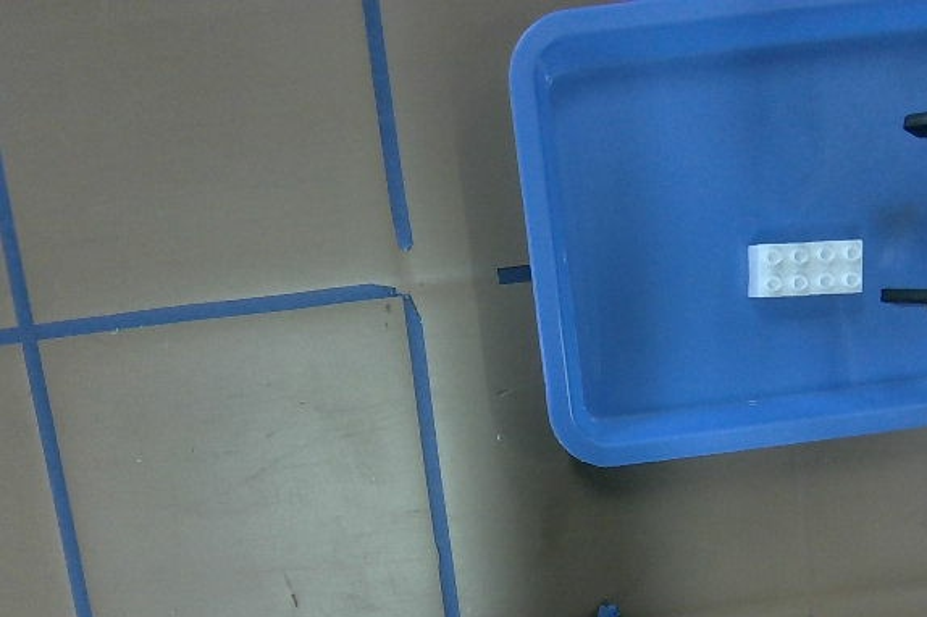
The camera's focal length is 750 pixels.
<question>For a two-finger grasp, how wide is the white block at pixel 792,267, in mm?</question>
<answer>About 31 millimetres, judging by the image.</answer>
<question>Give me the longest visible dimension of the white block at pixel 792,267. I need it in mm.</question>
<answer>Roughly 68 millimetres.</answer>
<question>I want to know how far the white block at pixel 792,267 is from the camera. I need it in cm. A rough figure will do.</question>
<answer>Roughly 46 centimetres from the viewpoint.</answer>
